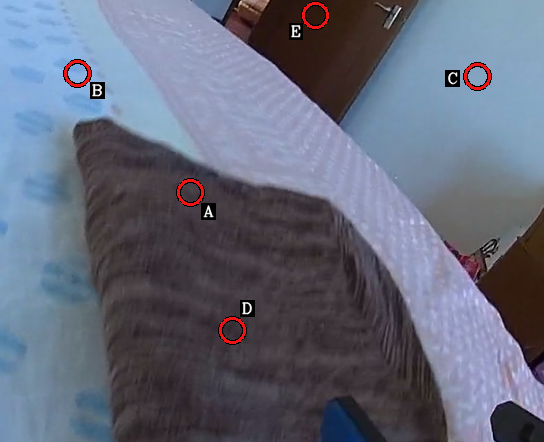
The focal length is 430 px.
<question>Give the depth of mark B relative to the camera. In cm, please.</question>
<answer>32.7</answer>
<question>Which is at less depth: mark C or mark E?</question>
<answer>mark C</answer>
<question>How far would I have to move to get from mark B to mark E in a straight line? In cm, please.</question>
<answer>228.0</answer>
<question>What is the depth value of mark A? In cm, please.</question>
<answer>22.2</answer>
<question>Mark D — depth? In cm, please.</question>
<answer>17.4</answer>
